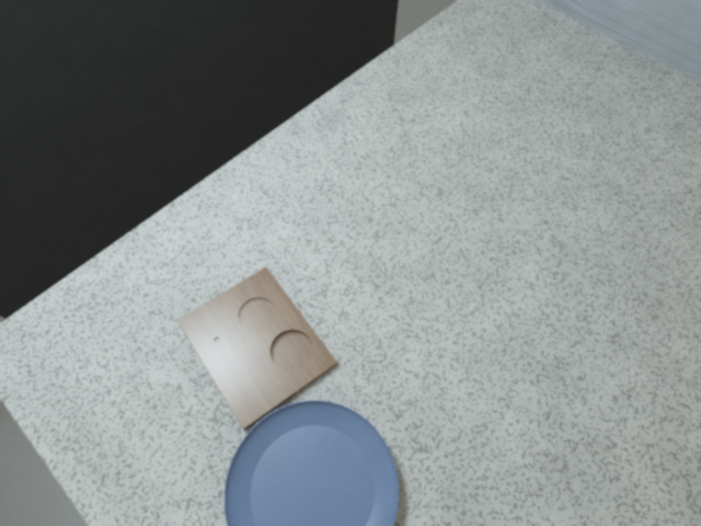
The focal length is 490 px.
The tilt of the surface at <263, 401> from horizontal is 0°.
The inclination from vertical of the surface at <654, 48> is 0°.
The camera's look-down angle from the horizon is 61°.
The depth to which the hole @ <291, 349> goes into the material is 0.008 meters.
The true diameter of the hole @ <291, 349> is 0.053 meters.
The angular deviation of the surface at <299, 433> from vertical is 89°.
